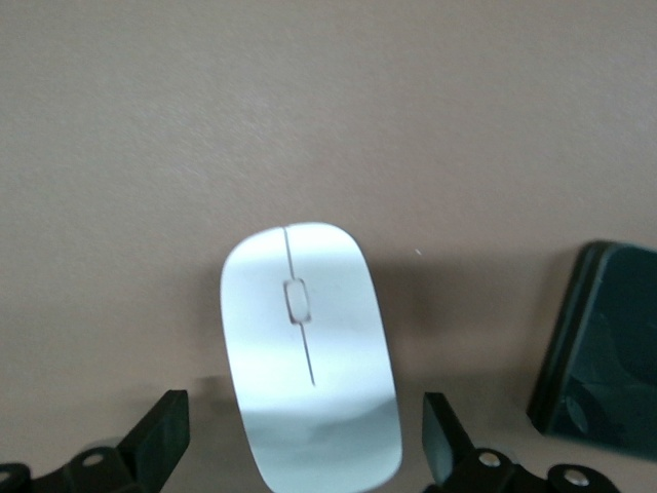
### From where this photo was taken, how far away is the mouse @ x=309, y=350 (cm)?
14.8 centimeters

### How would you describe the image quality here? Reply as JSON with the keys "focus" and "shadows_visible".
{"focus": "slightly soft", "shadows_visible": true}

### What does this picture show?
A white computer mouse lies on a beige surface between two black gripper fingers, with a dark, glossy object partly in view at the right.

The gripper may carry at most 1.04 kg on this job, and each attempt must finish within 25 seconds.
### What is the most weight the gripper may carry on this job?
The gripper may carry at most 1.04 kg.

